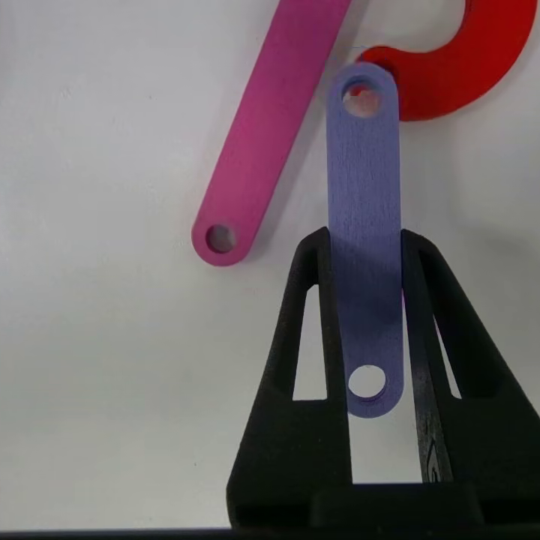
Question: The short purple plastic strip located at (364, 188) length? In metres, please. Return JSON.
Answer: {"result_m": 0.086}

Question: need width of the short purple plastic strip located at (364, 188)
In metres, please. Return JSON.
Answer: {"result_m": 0.017}

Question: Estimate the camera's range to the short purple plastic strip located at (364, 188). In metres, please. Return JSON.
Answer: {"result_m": 0.117}

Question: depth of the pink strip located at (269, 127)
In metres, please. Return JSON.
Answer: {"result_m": 0.139}

